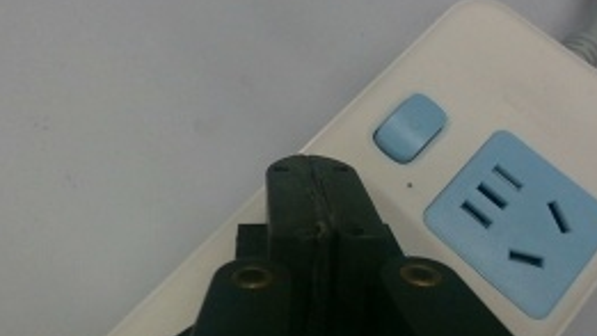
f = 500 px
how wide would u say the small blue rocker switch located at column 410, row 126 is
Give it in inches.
0.5in.
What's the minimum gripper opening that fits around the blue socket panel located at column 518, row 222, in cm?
3.4cm.
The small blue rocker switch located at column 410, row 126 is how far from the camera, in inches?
4.7in.
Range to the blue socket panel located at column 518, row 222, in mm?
113mm.
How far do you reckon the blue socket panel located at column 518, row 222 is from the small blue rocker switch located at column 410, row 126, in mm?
33mm.
